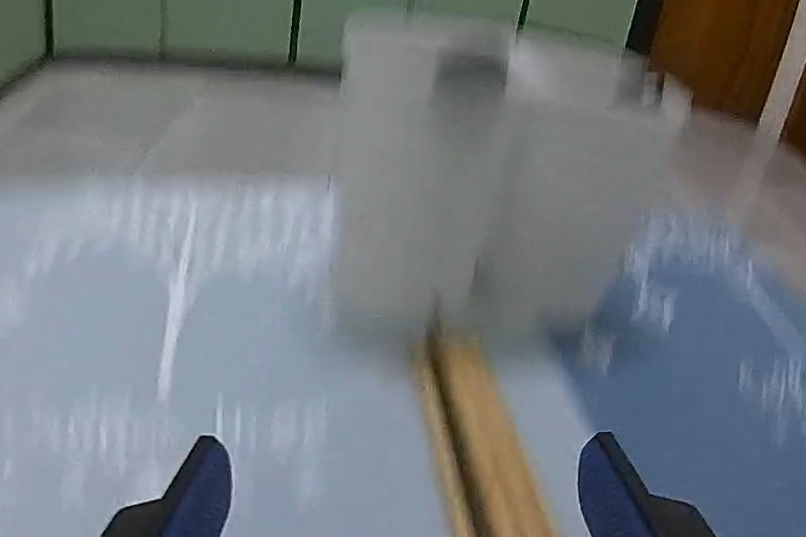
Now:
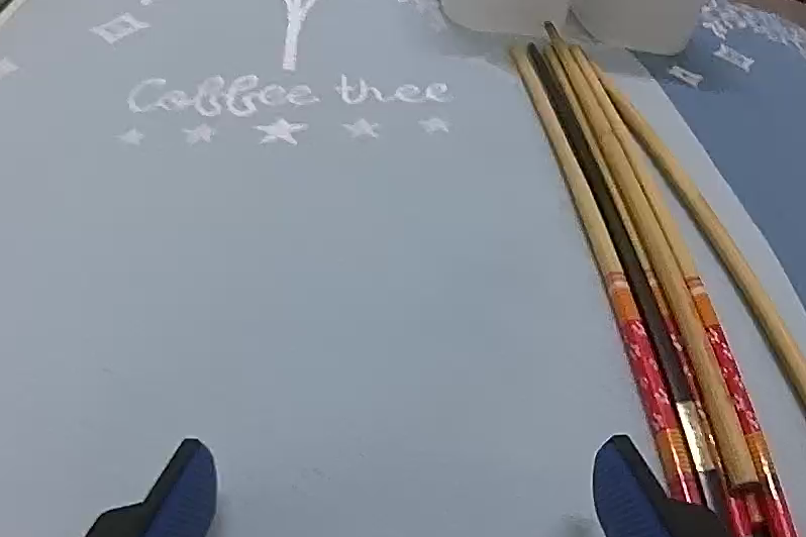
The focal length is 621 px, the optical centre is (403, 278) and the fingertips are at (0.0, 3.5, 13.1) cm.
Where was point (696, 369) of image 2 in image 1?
out of view
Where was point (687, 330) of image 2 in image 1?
out of view
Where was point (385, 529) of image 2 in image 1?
out of view
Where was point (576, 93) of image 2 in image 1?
[473, 418]
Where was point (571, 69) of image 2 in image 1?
[469, 383]
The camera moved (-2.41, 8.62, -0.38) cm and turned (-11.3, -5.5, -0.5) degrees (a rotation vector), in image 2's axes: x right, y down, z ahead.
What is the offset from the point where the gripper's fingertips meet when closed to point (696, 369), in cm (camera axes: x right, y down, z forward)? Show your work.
In image 1: out of view, so can't triangulate
Depth by eye ≈ 15.6 cm
Right of the camera ≈ 8.1 cm
Down from the camera ≈ 2.5 cm
From the fingertips = (right, down, depth) - fingertips = (8.1, 2.5, 15.6) - (0.0, 3.5, 13.1) = (8.1, -1.0, 2.5) cm
Would the fingertips close on that exact spot? no
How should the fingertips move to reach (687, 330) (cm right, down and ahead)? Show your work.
In image 1: out of view, so can't triangulate
Depth by eye ≈ 16.4 cm
Right of the camera ≈ 8.1 cm
Down from the camera ≈ 1.5 cm
From the fingertips = (right, down, depth) - fingertips = (8.1, 1.5, 16.4) - (0.0, 3.5, 13.1) = (8.1, -2.0, 3.3) cm
Would the fingertips close on that exact spot? no
